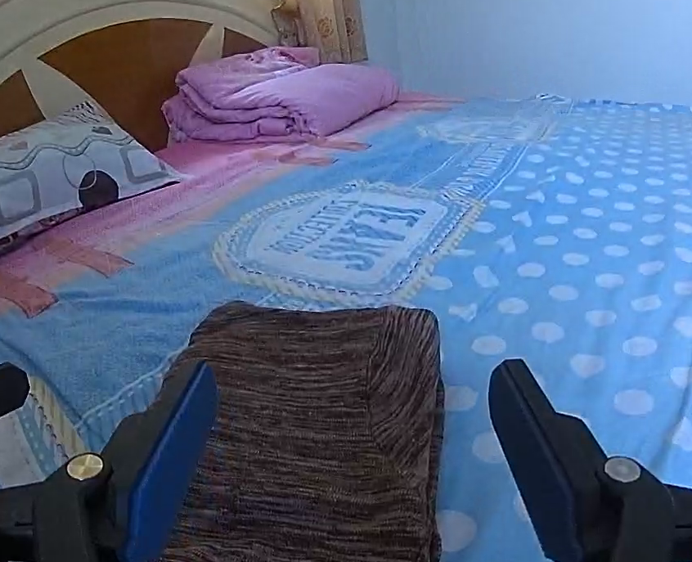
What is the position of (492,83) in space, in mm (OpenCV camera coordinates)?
(717, -957, 2252)

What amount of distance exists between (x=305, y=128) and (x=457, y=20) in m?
1.559

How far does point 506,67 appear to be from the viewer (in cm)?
217.7

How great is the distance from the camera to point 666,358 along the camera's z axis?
1.161 ft

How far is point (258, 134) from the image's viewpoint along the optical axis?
1.165 metres

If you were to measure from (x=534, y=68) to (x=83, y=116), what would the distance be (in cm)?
197.7

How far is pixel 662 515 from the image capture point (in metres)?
0.066

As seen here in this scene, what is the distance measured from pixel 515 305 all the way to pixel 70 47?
44.29 inches

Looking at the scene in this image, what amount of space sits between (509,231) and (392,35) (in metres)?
2.122

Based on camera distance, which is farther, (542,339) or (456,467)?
(542,339)

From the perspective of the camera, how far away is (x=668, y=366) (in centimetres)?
34.4

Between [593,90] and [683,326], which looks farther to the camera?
[593,90]

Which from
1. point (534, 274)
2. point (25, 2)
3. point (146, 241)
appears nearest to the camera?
point (534, 274)

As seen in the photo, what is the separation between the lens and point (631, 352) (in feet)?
1.228

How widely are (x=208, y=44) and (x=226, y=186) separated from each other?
72.5 centimetres

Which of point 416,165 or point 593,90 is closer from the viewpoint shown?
point 416,165

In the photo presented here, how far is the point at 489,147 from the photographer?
90.3cm

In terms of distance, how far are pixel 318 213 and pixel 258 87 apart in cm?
64.2

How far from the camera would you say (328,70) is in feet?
4.259

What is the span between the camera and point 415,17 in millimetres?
2300

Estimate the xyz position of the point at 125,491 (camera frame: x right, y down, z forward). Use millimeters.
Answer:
(-41, 40, 82)

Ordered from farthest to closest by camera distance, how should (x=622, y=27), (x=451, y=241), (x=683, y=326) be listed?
(x=622, y=27) → (x=451, y=241) → (x=683, y=326)

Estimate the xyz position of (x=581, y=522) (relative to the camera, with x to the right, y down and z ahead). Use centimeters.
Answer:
(4.0, 4.2, 7.2)
